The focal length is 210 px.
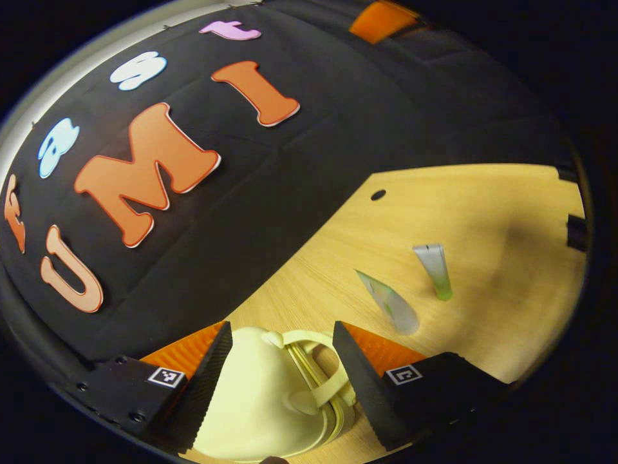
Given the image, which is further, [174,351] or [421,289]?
[421,289]

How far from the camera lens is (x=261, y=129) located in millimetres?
509

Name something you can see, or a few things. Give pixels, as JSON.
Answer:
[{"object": "table", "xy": [487, 212]}, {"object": "shut suitcase", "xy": [262, 399]}]

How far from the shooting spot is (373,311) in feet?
1.09

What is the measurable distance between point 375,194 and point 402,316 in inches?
19.78

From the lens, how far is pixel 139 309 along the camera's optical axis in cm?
45.1

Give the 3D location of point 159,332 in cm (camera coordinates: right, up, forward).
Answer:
(-51.9, -41.7, 49.8)

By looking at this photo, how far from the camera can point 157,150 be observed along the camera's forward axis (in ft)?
1.29

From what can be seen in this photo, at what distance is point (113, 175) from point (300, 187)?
0.58m

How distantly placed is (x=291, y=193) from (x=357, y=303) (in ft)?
1.34

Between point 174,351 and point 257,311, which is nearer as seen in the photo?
point 174,351

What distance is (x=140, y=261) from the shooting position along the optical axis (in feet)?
1.43

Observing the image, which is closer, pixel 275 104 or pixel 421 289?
pixel 421 289

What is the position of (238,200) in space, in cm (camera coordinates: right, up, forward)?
(-19.7, 10.3, 54.5)

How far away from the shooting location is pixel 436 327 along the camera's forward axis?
0.23 metres

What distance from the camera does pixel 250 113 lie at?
47.7 cm

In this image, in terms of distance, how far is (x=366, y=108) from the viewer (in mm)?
575

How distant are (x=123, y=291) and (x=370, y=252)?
74.1 cm
